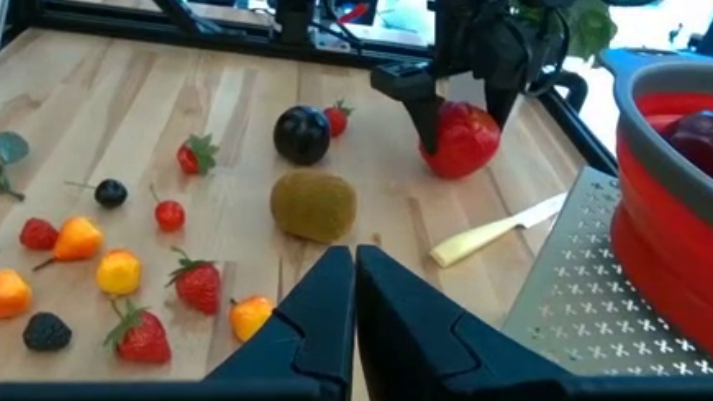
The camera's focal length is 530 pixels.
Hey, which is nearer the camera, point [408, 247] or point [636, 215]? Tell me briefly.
Point [636, 215].

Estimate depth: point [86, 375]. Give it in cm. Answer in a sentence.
It's about 31.5cm away.

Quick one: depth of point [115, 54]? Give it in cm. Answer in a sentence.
It's about 66.4cm away.

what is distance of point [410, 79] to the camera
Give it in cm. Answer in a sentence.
The depth is 46.7cm.

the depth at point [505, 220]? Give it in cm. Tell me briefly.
Estimated at 51.8cm.

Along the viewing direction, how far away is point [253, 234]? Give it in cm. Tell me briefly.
Approximately 44.4cm.

